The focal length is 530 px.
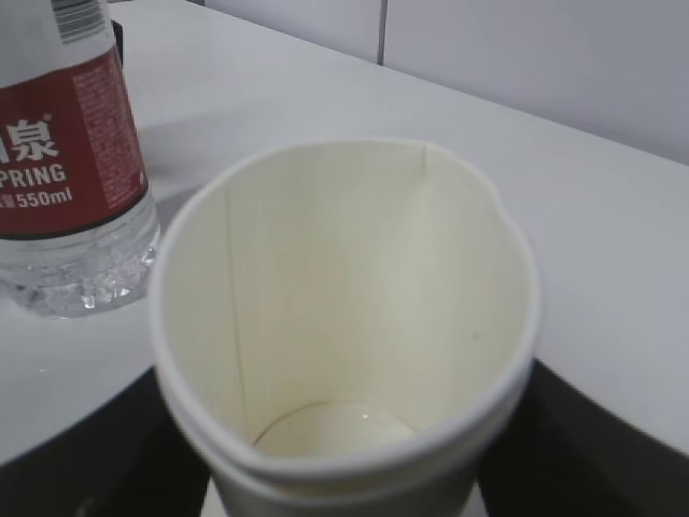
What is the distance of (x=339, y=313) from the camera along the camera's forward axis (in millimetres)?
139

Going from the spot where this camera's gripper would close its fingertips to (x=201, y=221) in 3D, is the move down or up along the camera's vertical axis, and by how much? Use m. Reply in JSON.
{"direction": "up", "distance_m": 0.029}

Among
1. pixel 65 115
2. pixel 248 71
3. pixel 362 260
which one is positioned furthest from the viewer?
pixel 248 71

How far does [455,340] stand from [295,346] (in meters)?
0.044

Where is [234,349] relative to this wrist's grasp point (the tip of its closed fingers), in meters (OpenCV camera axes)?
(-0.025, 0.000, 0.000)

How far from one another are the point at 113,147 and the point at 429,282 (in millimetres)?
123

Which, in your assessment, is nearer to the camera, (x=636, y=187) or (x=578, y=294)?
(x=578, y=294)

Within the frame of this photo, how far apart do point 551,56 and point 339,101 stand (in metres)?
0.155

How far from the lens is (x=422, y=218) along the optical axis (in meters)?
0.119

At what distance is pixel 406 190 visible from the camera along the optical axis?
11.8 centimetres

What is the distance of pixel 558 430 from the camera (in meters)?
0.075

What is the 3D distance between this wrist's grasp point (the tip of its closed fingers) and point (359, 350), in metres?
0.026

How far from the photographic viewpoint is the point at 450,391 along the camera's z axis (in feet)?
0.406

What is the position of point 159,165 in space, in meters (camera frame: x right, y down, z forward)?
(-0.109, -0.043, 0.309)

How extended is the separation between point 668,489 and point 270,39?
0.570 meters

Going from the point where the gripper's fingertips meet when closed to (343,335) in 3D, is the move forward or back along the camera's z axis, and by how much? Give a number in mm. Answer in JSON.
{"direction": "forward", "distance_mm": 22}

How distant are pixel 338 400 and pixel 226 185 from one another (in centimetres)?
8.2

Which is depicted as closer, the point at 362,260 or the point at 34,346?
the point at 362,260

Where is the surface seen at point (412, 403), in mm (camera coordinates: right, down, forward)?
(18, 45, 146)

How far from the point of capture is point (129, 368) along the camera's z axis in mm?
179

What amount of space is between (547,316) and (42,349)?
184 millimetres

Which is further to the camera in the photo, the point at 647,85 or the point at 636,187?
the point at 647,85

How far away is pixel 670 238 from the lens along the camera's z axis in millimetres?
246

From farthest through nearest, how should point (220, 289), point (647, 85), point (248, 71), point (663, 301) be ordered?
point (248, 71) → point (647, 85) → point (663, 301) → point (220, 289)

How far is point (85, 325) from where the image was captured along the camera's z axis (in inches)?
7.74

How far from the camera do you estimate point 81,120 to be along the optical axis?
169 millimetres

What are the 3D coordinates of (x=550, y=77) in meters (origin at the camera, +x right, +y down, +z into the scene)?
(0.148, -0.117, 0.385)
